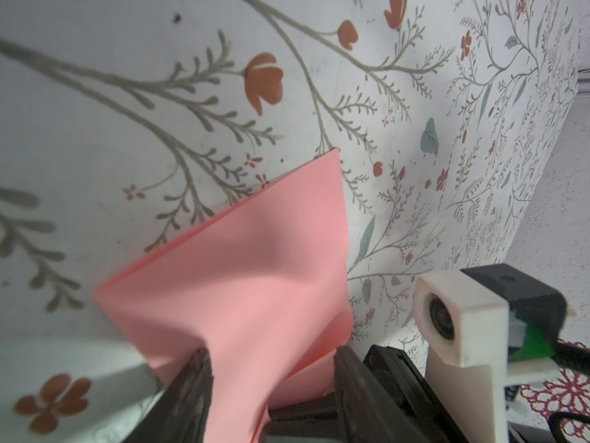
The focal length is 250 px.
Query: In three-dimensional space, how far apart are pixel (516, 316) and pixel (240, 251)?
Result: 11.1 centimetres
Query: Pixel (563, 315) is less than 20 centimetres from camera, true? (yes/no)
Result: yes
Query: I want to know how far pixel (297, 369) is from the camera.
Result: 14.2 centimetres
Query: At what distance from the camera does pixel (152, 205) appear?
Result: 6.6 centimetres
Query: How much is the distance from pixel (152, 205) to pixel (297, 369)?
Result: 12.0 centimetres
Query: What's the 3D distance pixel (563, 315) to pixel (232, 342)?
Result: 13.3 centimetres
